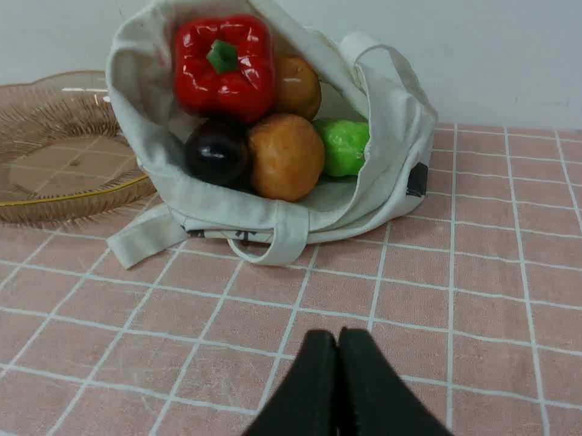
What's the camera depth reading for point column 485, row 286? (Unit: mm)
Answer:
353
What depth does the camera see point column 494, row 36 at? (Unit: mm)
Answer:
491
how much deeper in the frame is point column 265, row 127 than point column 430, row 340
(Unit: mm)
Answer:
76
From the camera, how far is point column 239, row 35? (Unit: mm)
Answer:
384
If I'm looking through this camera, how far away is point column 571, row 385? (Unit: mm)
Answer:
290
Let me know the depth of point column 551, row 394. (Unit: mm)
Answer:
286
